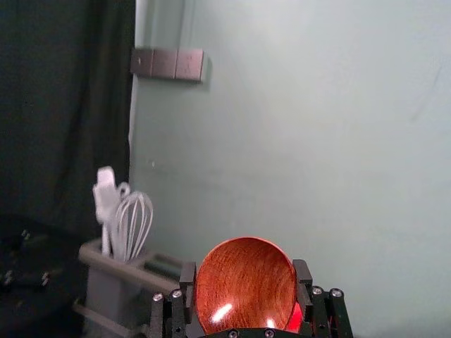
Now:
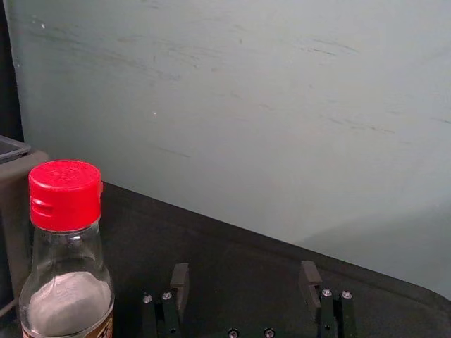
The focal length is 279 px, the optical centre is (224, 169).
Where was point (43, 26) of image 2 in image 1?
[153, 164]
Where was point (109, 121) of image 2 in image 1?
[196, 231]
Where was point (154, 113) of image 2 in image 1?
[233, 224]
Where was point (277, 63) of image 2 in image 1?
[332, 187]
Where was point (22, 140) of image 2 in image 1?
hidden
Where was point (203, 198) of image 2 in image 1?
hidden
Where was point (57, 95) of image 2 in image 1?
[156, 211]
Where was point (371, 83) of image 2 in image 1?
[411, 201]
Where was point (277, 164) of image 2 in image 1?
[339, 266]
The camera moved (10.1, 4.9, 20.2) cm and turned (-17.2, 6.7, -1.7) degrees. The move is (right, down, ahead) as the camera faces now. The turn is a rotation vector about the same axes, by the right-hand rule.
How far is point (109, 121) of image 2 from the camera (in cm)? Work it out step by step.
In image 1: (196, 231)
Lens distortion: small
Corrected for the turn = (196, 231) rotated by (17.2, -6.7, 1.7) degrees = (163, 145)
Disparity in x = 163 - 109 = 54 px
Pixels from centre = 163 - 224 = -61 px
Depth = (focal length × move right - pixels from centre × move ahead) / disparity = (279 × 10.1 - (-61) × 20.2) / 54 = (2817.9 - (-1232.2)) / 54 = 4050.1 / 54 = 75.0 cm
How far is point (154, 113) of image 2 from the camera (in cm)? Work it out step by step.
In image 1: (233, 224)
Lens distortion: small
Corrected for the turn = (233, 224) rotated by (17.2, -6.7, 1.7) degrees = (200, 139)
Disparity in x = 200 - 154 = 46 px
Pixels from centre = 200 - 224 = -24 px
Depth = (focal length × move right - pixels from centre × move ahead) / disparity = (279 × 10.1 - (-24) × 20.2) / 46 = (2817.9 - (-484.8)) / 46 = 3302.7 / 46 = 71.8 cm
